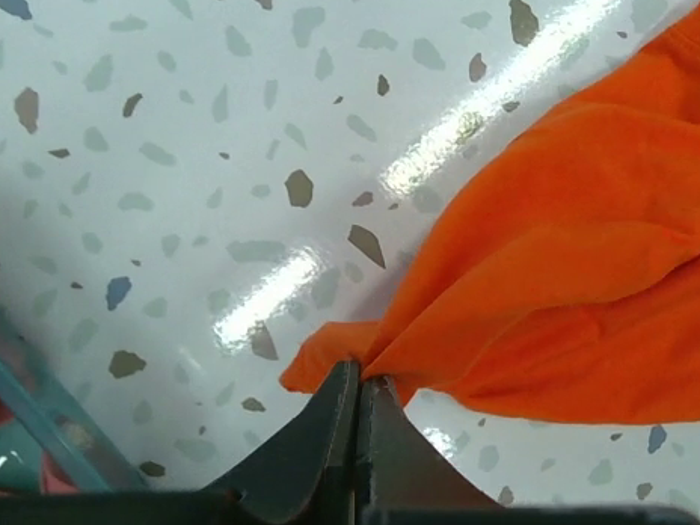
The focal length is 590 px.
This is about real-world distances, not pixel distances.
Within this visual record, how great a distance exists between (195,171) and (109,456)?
14.9cm

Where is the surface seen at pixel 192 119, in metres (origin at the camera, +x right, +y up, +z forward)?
(-0.080, 0.073, 0.309)

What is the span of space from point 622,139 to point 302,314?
178mm

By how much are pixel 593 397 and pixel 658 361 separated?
38 mm

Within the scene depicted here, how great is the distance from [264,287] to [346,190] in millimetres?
66

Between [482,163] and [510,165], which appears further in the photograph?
[482,163]

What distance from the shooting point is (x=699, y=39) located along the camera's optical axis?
0.878 ft

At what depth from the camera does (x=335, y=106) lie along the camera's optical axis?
0.993ft

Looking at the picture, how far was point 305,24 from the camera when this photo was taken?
0.989 ft

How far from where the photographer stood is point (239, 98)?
1.005 ft

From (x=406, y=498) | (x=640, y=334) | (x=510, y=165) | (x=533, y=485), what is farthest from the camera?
(x=533, y=485)

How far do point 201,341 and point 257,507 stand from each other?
0.258m

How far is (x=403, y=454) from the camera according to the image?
8.7 cm

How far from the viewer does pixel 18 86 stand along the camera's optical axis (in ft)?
1.034

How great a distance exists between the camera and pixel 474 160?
0.298 meters

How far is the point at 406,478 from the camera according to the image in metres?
0.077

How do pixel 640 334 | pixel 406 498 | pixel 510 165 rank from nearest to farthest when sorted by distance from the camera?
pixel 406 498
pixel 510 165
pixel 640 334

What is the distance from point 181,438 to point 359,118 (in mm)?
193

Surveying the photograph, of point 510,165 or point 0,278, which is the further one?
point 0,278

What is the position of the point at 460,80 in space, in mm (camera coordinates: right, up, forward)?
(56, 92, 297)

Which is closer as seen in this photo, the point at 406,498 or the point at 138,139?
the point at 406,498

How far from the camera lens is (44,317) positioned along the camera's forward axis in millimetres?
321

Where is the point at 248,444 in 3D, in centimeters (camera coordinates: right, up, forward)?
(-5.4, -9.7, 31.6)
